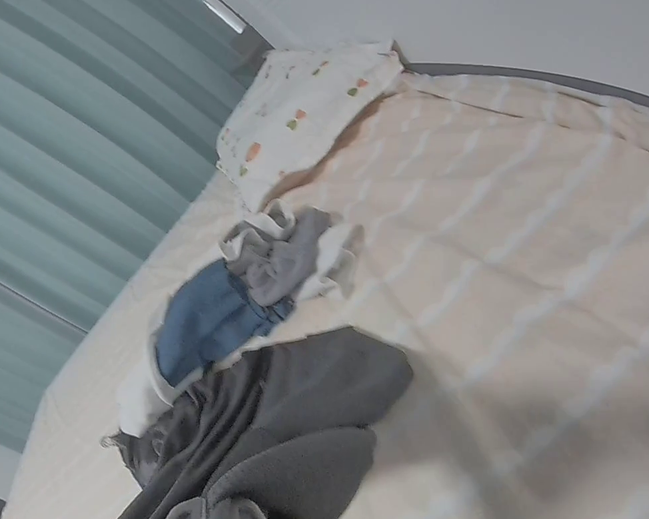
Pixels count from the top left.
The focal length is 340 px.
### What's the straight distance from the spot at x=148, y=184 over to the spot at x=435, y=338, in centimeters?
151.6

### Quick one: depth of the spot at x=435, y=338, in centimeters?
32.2

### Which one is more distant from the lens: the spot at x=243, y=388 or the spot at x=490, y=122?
spot at x=490, y=122

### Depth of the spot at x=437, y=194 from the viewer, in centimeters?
43.7

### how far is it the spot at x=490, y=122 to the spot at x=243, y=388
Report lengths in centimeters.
45.0

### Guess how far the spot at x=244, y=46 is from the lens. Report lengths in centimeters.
124.0

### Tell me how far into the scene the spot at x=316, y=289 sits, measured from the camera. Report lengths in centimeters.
43.2

